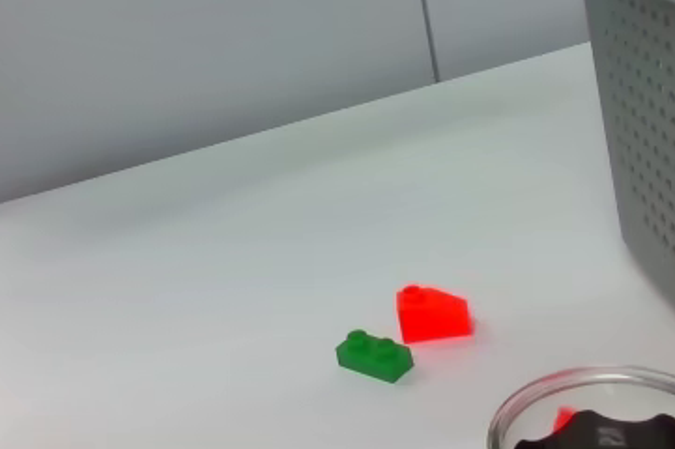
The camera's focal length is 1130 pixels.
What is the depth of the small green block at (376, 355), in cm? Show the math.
True size ≈ 3.3 cm
Endpoints: (341, 345), (409, 366)
Size in pixels = √((409 − 341)² + (366 − 345)²) = 71 px
Depth = focal length × true size ÷ size in pixels = 1130 × 3.3 ÷ 71 = 52.5 cm
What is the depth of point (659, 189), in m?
0.48
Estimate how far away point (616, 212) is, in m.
0.60
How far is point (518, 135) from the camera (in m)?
0.72
